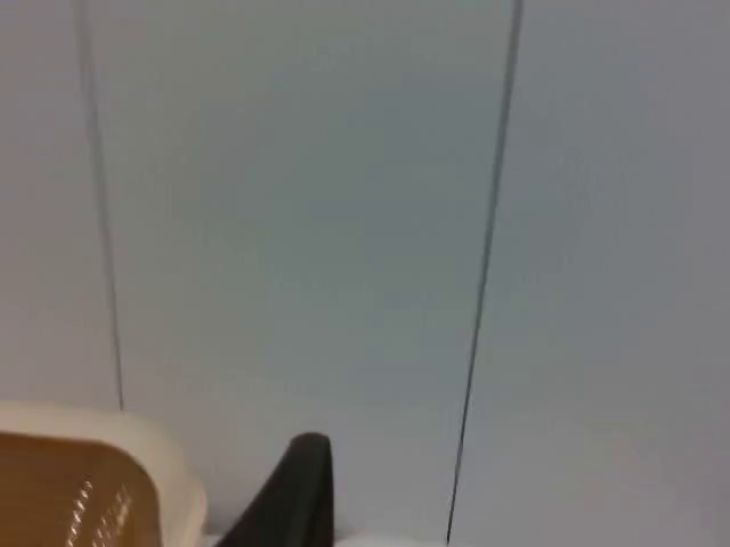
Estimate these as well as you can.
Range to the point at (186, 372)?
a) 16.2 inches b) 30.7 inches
b) 30.7 inches

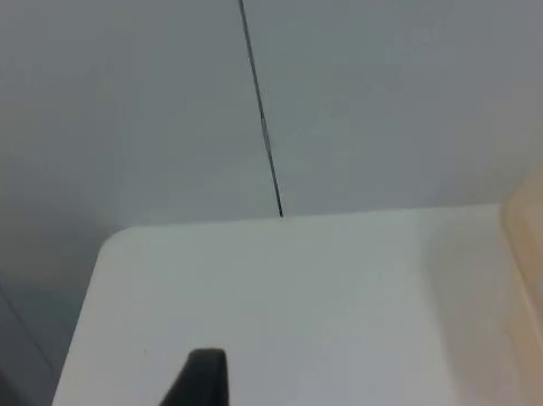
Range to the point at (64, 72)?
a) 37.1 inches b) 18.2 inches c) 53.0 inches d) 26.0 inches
d) 26.0 inches

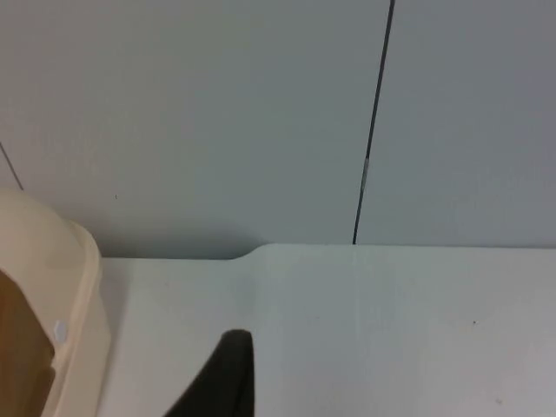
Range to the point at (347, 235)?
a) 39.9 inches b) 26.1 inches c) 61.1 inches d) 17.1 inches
b) 26.1 inches

